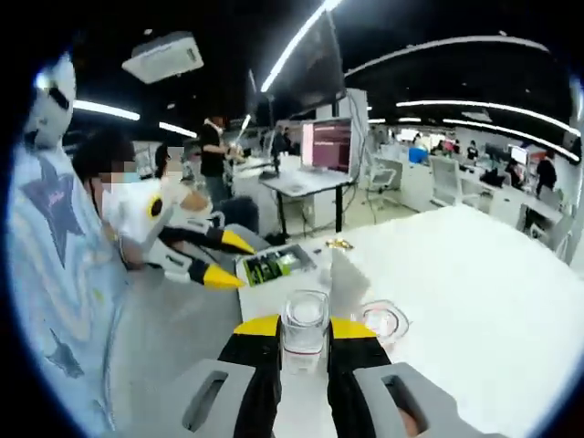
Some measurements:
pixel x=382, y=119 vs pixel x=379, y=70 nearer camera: pixel x=379, y=70
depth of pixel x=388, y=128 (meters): 4.5
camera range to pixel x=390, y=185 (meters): 2.9
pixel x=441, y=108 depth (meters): 3.3
